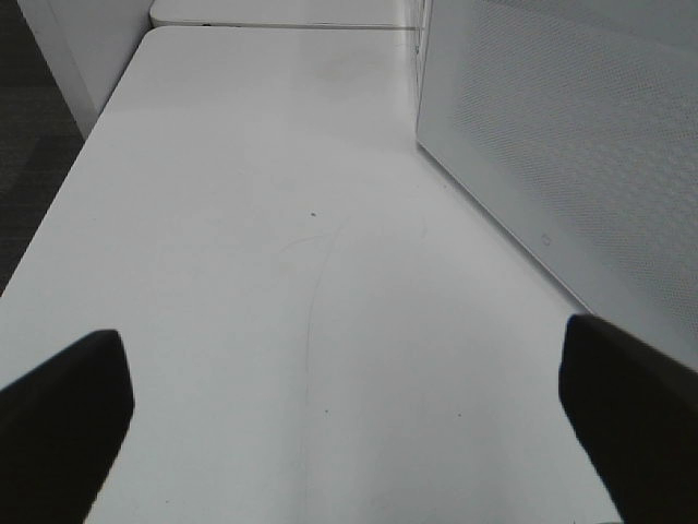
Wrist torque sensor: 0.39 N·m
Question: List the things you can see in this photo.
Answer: There are two dark gripper fingers, a pale tabletop, a grey panel with a finely dotted texture, and part of another white surface at the back.

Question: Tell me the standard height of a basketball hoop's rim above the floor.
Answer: A standard basketball rim is 10 feet, or about 3.05 metres, above the floor.

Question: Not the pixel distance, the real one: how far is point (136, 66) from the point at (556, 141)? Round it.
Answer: Roughly 51 centimeters

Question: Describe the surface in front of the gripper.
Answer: It is a plain white or light grey tabletop with a few small dark specks and faint scratches.

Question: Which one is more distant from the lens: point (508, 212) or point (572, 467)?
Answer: Point (508, 212)

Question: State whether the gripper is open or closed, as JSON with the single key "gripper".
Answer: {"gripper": "open"}

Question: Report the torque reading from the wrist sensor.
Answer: 0.39 N·m

